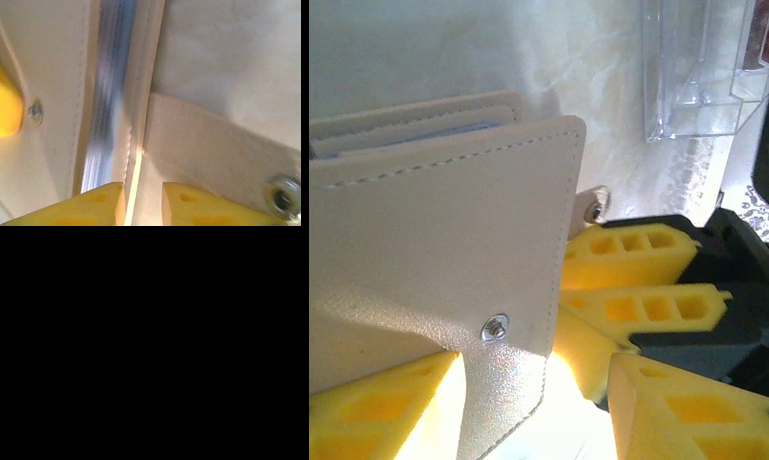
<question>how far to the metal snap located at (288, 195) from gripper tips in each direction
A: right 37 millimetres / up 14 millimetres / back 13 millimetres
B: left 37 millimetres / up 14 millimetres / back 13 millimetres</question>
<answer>A</answer>
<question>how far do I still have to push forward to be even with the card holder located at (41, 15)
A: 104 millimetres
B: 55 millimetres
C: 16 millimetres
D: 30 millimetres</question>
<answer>D</answer>
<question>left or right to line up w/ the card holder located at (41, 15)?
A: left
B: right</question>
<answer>A</answer>
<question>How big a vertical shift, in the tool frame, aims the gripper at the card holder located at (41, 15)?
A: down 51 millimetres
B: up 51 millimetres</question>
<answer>B</answer>
